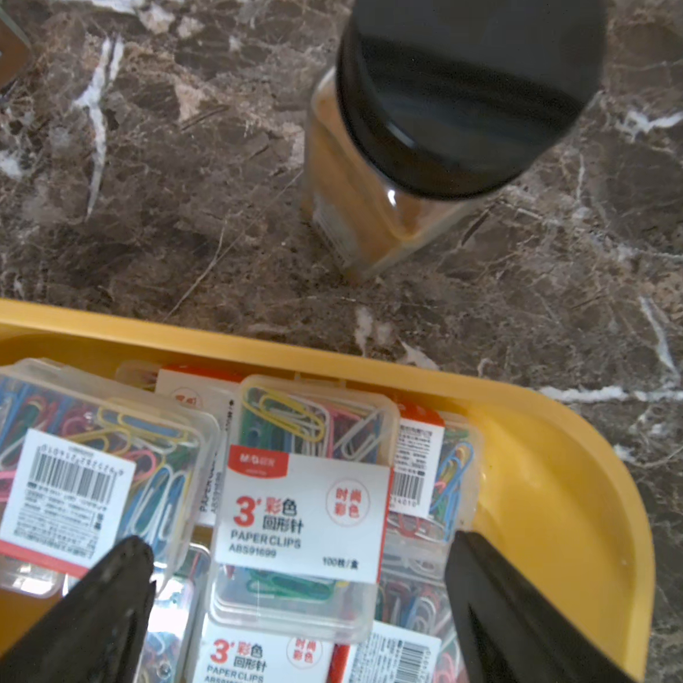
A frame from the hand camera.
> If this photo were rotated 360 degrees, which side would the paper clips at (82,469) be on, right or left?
left
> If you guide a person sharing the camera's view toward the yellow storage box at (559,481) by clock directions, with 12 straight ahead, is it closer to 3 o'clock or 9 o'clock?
3 o'clock
